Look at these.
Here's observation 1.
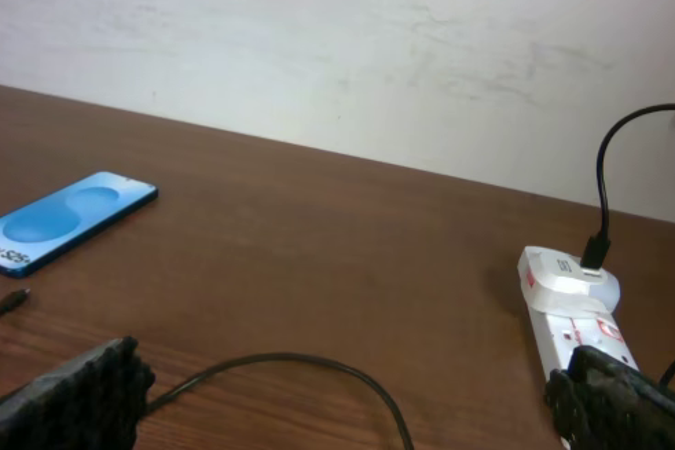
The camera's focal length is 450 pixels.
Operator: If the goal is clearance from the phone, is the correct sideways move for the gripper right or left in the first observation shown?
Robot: Right.
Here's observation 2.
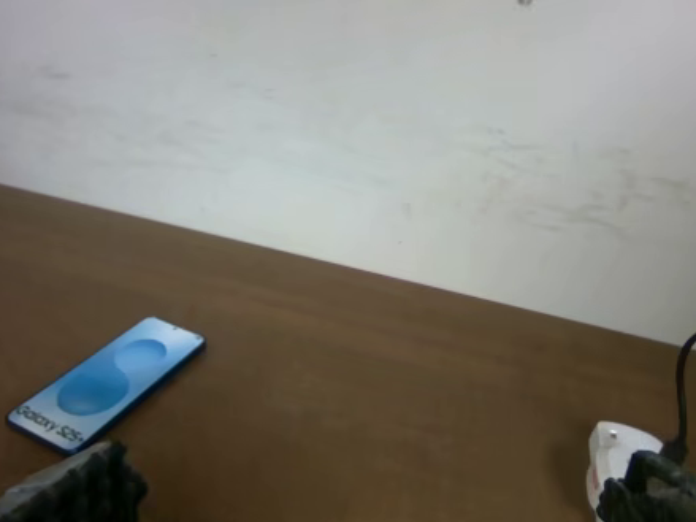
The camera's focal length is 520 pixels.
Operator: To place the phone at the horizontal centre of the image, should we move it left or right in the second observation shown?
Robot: Right.
